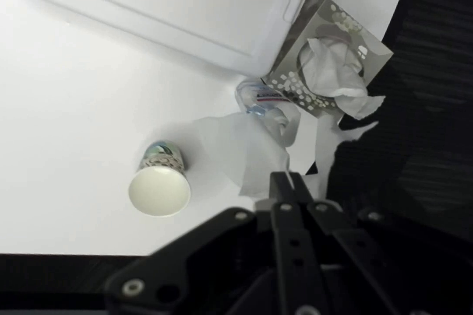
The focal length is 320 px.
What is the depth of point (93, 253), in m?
0.63
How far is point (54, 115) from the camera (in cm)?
48.6
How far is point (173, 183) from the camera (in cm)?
44.8
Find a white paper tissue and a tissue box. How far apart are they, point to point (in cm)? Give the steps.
White paper tissue: pixel (331, 64), depth ≈ 36.7 cm
Tissue box: pixel (331, 22), depth ≈ 35.4 cm
Gap in the image plane ≈ 4.3 cm
Depth gap = 36.7 - 35.4 = 1.3 cm
Straight-line distance = √(gap in the image plane² + depth gap²) = √(4.3² + 1.3²) = 4.5 cm
